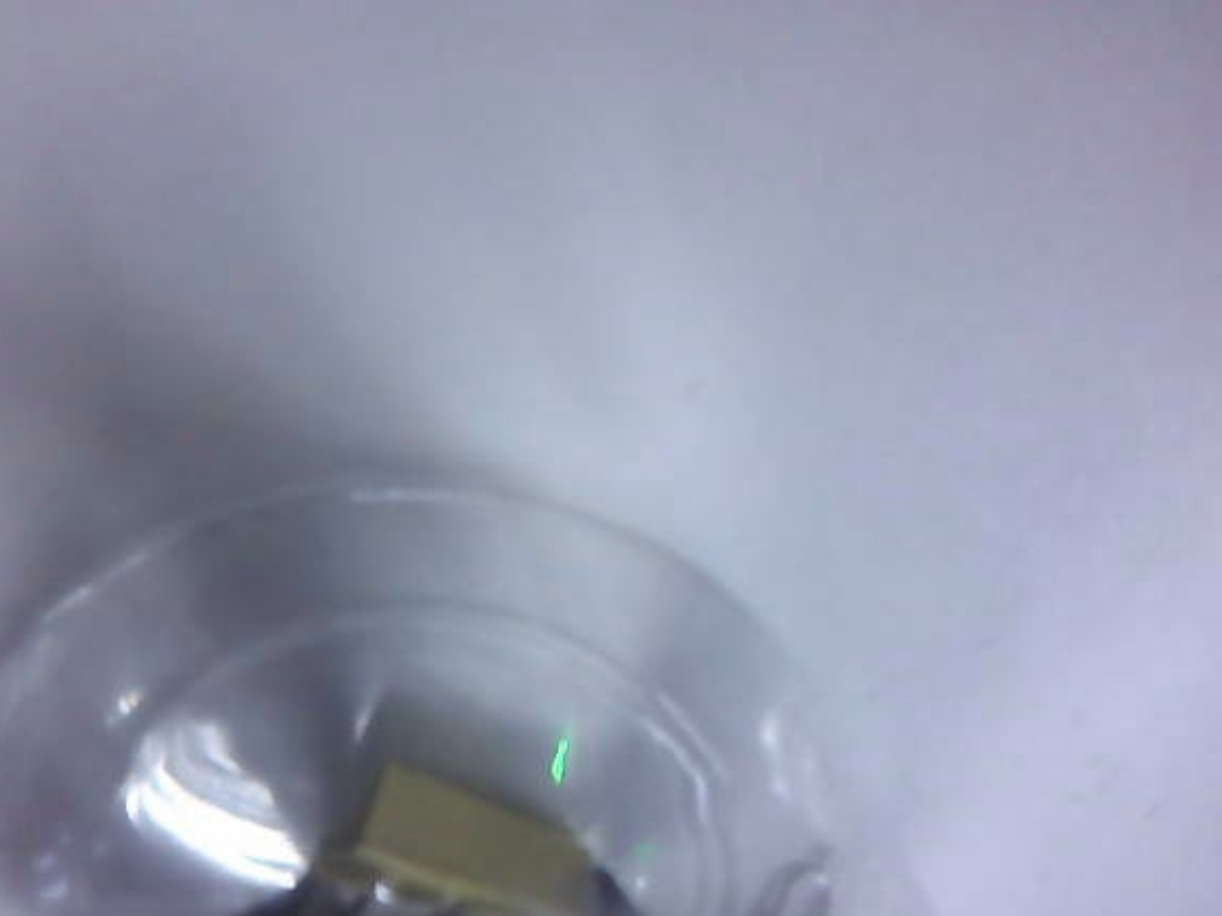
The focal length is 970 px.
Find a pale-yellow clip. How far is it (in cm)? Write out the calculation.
Pixel: (476, 842)
Endpoints: (369, 811), (588, 898)
Span in the image = √((588 − 369)² + (898 − 811)²) = 236 px
Real span ≈ 2.6 cm
Distance = focal length × real span ÷ span in the image = 970 × 2.6 ÷ 236 = 10.7 cm
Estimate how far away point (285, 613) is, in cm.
9.4
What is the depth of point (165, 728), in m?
0.098
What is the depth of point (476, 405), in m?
0.085
